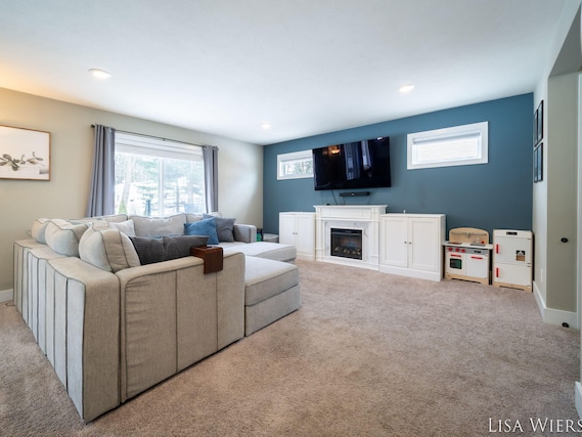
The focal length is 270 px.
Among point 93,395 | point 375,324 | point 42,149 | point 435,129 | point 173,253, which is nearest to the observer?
point 93,395

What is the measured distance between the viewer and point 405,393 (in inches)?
61.1

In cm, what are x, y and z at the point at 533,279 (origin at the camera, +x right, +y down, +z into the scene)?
(293, 74, 330)

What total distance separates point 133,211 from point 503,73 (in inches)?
206

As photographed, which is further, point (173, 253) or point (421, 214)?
point (421, 214)

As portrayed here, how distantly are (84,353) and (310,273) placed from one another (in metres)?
3.19

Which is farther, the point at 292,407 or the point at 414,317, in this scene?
the point at 414,317

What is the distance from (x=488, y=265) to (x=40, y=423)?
14.7 feet

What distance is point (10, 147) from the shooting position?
3.15 meters

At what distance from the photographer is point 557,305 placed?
2.46m

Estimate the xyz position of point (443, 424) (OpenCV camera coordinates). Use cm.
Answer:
(75, 101, 133)

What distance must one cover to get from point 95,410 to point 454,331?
257cm

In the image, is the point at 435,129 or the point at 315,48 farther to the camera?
the point at 435,129

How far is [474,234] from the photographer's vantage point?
3901 millimetres

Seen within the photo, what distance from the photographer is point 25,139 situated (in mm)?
3242

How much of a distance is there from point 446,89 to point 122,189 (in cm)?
475

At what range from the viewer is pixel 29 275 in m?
2.22

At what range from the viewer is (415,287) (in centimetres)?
356

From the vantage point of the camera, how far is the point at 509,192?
3.68 metres

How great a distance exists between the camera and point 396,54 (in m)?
2.56

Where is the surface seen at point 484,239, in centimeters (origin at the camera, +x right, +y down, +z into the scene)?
(271, 30, 382)

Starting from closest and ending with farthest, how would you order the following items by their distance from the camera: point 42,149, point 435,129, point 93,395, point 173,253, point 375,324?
point 93,395 < point 173,253 < point 375,324 < point 42,149 < point 435,129

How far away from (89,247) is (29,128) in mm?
2907
